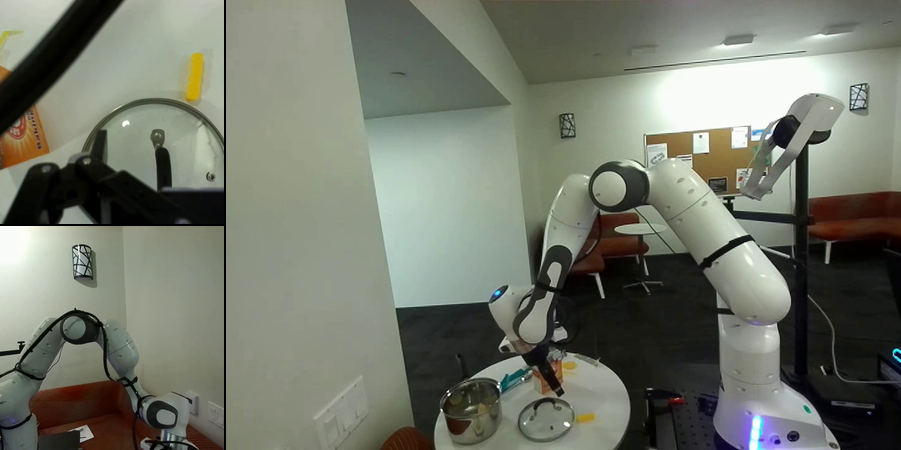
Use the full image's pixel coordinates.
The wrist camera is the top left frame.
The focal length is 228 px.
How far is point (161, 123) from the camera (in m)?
0.26
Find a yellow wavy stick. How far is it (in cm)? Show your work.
Location: (195, 78)
Edges: (191, 101), (199, 52)
Apparent span = √((199 - 191)² + (101 - 52)²) = 50 px
Physical span ≈ 5.5 cm
Depth = focal length · physical span / apparent span = 228 · 5.5 / 50 = 25.1 cm
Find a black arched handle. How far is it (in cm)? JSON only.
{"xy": [163, 166], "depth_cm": 19.7}
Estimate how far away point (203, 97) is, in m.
0.27
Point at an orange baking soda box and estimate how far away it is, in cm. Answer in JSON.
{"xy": [24, 136], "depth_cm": 20.4}
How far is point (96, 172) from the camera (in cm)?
10.4
